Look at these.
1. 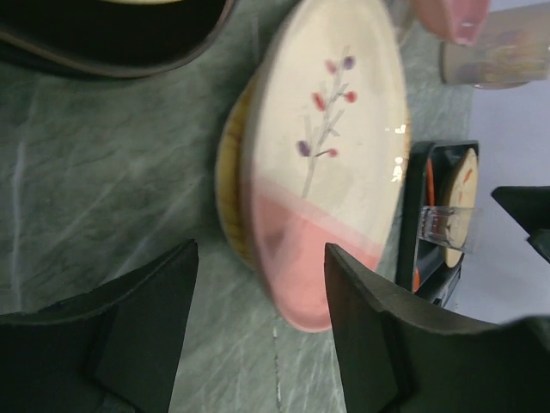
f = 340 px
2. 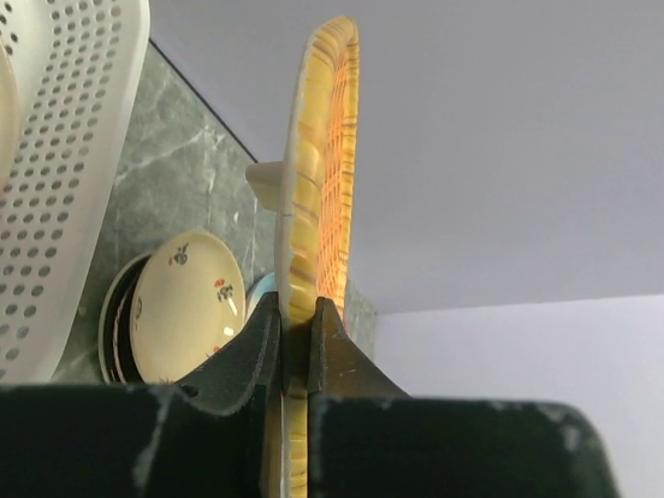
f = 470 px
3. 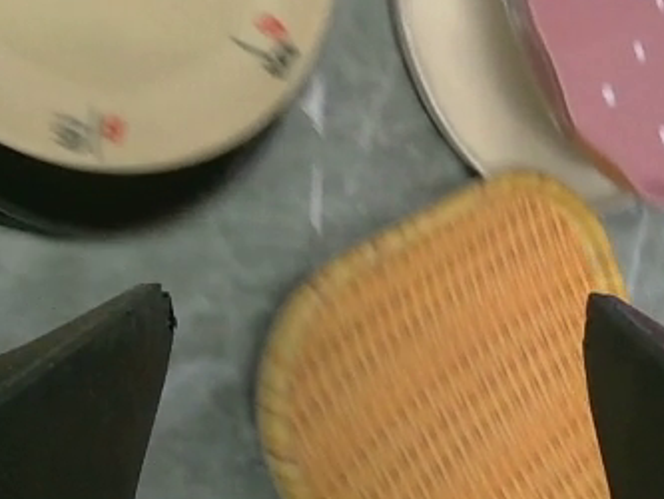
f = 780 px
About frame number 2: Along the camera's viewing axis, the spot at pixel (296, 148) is 12 centimeters out.
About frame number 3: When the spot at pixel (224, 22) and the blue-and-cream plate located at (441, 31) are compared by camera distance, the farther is the blue-and-cream plate located at (441, 31).
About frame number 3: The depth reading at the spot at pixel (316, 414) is 30 centimeters.
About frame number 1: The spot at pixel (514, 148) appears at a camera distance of 64 centimeters.
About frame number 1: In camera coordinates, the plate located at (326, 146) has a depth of 19 centimeters.
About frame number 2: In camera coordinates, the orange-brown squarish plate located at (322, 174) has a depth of 12 centimeters.
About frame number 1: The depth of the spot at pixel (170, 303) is 11 centimeters.
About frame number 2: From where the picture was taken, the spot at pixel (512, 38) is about 44 centimeters away.
